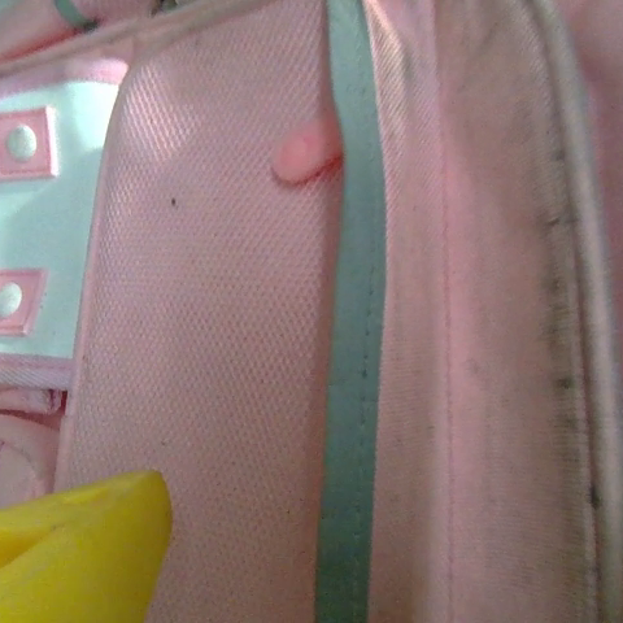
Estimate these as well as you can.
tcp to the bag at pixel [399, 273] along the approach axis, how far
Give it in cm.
2.7cm

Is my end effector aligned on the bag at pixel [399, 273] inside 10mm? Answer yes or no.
No

